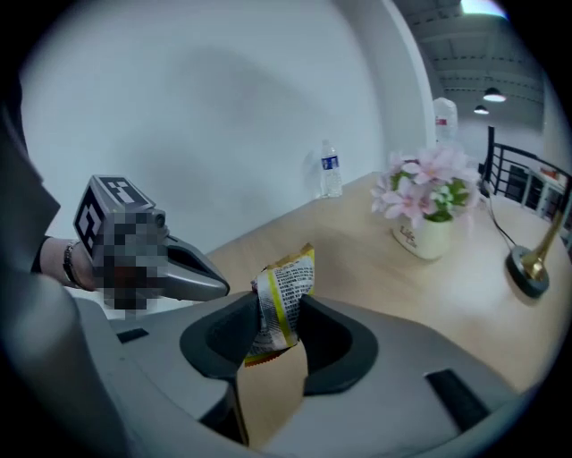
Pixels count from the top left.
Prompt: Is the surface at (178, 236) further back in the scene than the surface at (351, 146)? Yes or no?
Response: No

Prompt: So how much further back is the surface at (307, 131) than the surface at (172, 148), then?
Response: My estimate is 0.151 meters.

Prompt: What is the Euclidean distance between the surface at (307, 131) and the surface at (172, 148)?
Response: Somewhere around 0.452 meters.

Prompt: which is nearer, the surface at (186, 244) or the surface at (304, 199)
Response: Pretty sure it's the surface at (186, 244).

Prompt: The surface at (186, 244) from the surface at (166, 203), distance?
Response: roughly 0.290 meters

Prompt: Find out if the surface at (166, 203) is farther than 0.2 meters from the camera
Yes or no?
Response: Yes

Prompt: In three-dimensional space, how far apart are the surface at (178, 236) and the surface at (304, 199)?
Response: Straight line: 0.478 meters.

